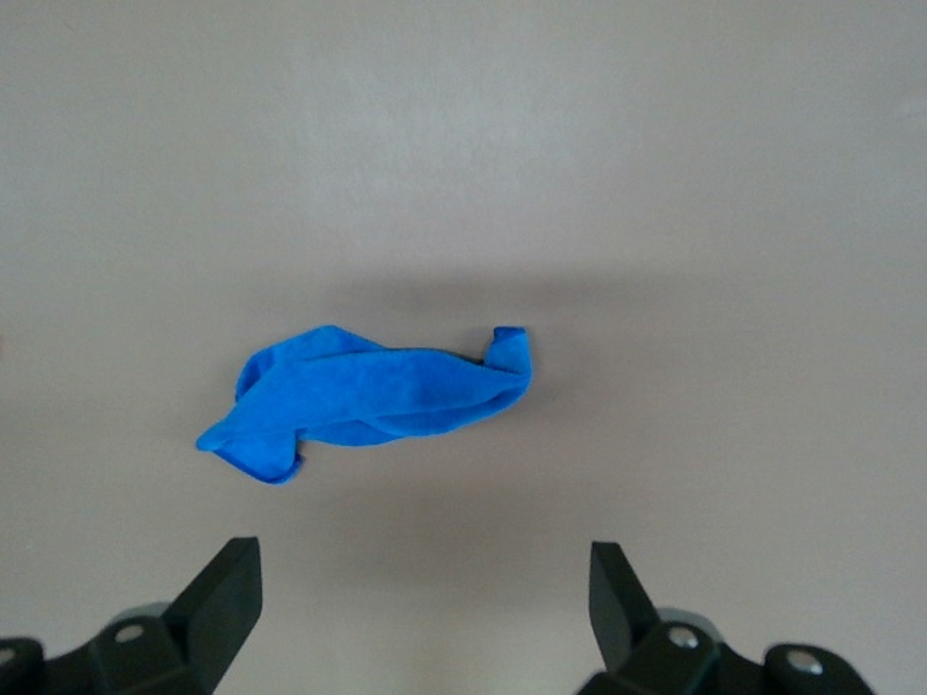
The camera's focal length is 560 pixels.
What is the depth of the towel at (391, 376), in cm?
45.1
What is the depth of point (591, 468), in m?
0.50
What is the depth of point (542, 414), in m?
0.49
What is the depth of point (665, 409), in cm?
48.4
